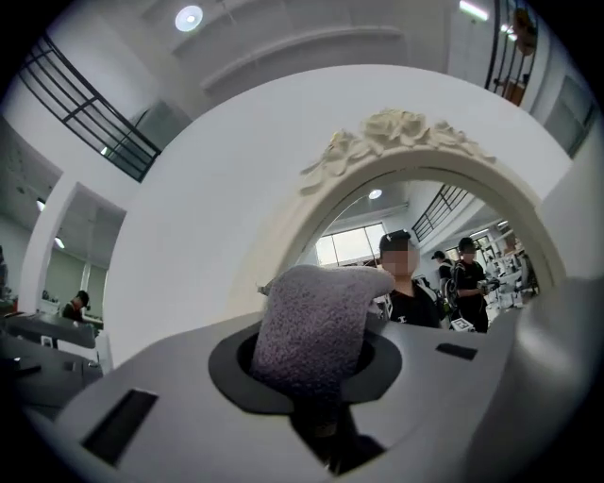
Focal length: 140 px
Compute the depth of the grey cloth at <317, 321> in camera coordinates. (in m) A rough figure will do. Tell me briefly.
It's roughly 0.05 metres from the lens.
Point <335, 208> to the grey cloth at <317, 321>, how far? (in m) A rough figure will do. Tell me briefly.
Roughly 0.14 metres.
Using depth, how far is point <374, 128> from point <319, 128>? (in m) A rough figure will do. Tell me briefly.
Roughly 0.08 metres in a straight line.
Range to point <282, 250>? (in m) A rough figure will do. Tell me briefly.
It's 0.14 metres away.
